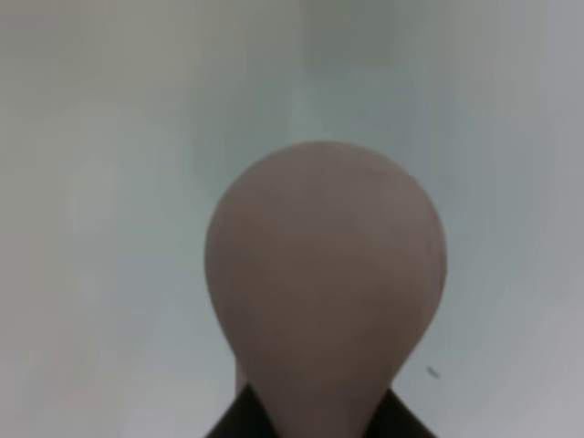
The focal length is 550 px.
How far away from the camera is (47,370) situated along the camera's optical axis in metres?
0.249

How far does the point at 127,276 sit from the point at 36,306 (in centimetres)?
4.2

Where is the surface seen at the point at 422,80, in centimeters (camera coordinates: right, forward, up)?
(5.3, 23.0, 5.7)

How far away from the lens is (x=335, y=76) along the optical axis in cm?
23.1

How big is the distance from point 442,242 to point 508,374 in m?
0.063

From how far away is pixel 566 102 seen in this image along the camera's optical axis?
229 mm

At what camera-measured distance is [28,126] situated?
0.780ft

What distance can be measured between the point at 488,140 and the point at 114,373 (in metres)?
0.190

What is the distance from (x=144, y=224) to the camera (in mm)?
241

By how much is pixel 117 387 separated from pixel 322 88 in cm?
15.8

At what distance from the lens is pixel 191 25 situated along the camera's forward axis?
23.0 cm

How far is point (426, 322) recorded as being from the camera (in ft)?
0.779

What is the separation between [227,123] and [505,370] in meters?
0.158

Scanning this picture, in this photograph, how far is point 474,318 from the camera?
9.39 inches

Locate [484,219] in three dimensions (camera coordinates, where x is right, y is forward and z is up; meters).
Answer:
(0.080, 0.235, 0.000)

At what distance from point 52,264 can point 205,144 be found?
0.280 feet

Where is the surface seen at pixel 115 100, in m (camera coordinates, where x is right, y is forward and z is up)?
(-0.075, 0.235, 0.050)

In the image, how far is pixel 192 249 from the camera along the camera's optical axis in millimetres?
241
